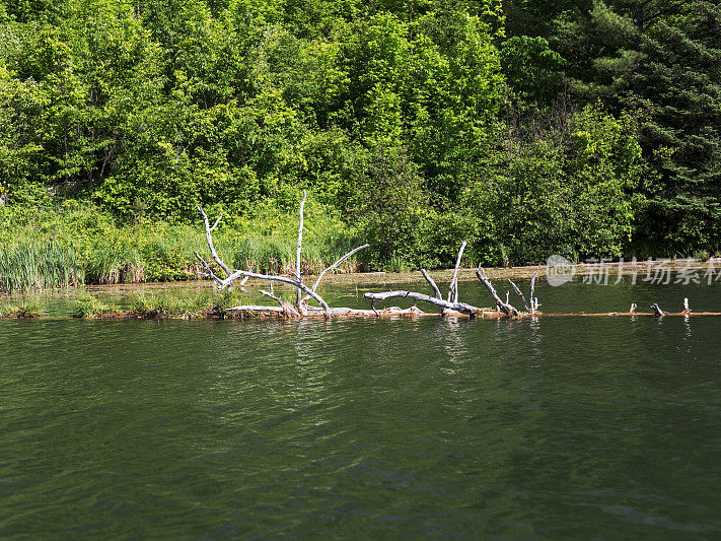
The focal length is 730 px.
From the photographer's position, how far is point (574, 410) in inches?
437

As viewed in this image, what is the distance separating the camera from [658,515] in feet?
24.0

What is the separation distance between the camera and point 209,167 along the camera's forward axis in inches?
1938

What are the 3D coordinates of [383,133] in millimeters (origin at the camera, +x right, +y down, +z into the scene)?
(1729, -10151, 54053)

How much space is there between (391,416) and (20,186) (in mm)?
39617

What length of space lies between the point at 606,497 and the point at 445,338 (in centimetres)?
1026

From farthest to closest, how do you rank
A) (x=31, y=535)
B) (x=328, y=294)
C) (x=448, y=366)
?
(x=328, y=294)
(x=448, y=366)
(x=31, y=535)

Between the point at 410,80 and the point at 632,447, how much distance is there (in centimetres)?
5127

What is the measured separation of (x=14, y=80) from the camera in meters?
44.8

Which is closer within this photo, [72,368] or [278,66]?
[72,368]

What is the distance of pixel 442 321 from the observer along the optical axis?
21376 mm

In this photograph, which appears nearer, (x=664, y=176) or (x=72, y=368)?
(x=72, y=368)

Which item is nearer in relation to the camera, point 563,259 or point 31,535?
point 31,535

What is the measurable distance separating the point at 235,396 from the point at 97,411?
88.2 inches

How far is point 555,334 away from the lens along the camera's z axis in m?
18.1

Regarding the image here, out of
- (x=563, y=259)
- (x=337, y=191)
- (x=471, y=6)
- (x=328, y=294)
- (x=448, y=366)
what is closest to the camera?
(x=448, y=366)

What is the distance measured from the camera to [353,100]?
58.2 metres

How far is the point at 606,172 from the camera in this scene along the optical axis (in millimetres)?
43128

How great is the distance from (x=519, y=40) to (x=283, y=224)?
84.6ft

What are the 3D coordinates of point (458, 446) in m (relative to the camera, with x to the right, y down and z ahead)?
(1.30, 2.31, 9.60)

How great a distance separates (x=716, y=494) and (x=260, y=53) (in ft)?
162

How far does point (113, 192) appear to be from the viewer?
45.4 metres

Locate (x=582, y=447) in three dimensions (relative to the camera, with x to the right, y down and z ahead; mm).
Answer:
(2876, 2285, 9428)
